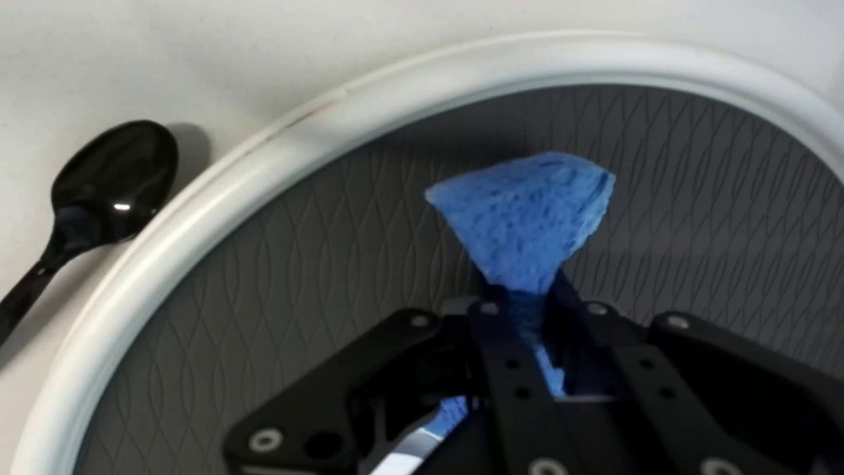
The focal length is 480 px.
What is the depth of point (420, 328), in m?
0.116
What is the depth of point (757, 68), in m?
0.188
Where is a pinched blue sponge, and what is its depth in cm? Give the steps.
Position in the image: (523, 208)
Opposite edges: (469, 254), (591, 162)
Size in pixels = √((591 − 469)² + (254 − 162)²) = 153 px
True size ≈ 4.5 cm
Depth = focal length × true size / size in pixels = 480 × 4.5 / 153 = 14.1 cm
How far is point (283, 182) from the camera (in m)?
0.154
